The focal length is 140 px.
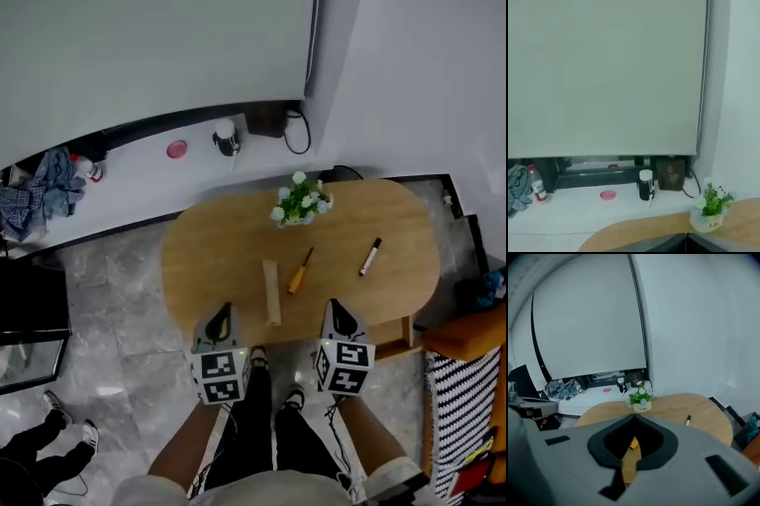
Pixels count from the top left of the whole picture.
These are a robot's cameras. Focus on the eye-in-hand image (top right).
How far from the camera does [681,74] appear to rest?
66.0cm

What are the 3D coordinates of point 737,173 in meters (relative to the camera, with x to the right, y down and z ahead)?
(0.558, 0.242, 0.582)

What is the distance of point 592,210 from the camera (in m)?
0.631

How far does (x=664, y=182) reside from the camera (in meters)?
0.746

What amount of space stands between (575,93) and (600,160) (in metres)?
0.653

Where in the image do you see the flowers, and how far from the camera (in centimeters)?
(710, 208), 31.3 centimeters

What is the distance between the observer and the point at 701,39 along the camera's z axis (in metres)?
0.639

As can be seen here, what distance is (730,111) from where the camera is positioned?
0.542 metres

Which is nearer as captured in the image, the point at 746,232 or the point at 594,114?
the point at 746,232

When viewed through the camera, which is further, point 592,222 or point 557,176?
point 557,176

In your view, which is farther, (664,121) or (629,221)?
(664,121)

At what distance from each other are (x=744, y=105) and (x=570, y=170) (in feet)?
3.818

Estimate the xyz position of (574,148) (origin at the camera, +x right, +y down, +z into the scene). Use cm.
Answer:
(-30.3, 10.2, 72.0)

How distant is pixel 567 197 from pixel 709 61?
106.8 cm

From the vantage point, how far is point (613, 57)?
667 millimetres

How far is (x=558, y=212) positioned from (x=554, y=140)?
0.362 m

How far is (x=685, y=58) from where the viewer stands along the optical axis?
2.140ft

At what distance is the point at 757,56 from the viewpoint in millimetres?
510
